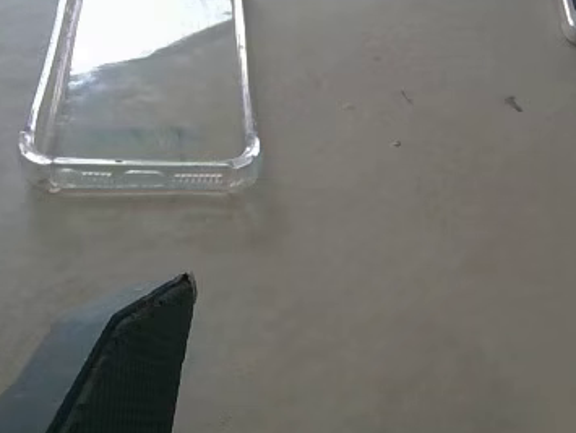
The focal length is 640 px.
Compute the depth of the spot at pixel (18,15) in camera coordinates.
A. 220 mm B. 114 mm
A

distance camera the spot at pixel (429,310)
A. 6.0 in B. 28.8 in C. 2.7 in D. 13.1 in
A

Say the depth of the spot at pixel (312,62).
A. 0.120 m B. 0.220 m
B

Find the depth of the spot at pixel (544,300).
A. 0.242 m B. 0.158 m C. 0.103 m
B

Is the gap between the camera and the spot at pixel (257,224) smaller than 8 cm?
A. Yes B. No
B

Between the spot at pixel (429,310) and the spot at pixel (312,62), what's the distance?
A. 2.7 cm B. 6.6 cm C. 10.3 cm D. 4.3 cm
C

